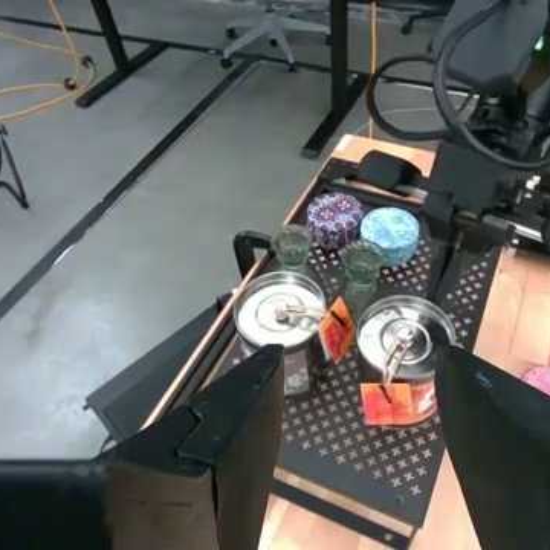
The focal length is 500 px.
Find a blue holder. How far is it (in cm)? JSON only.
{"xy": [390, 231], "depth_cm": 52.5}
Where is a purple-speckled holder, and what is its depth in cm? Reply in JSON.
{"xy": [332, 219], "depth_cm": 54.0}
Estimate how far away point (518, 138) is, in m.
0.352
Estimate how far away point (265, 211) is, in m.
2.055
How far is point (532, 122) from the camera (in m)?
0.354
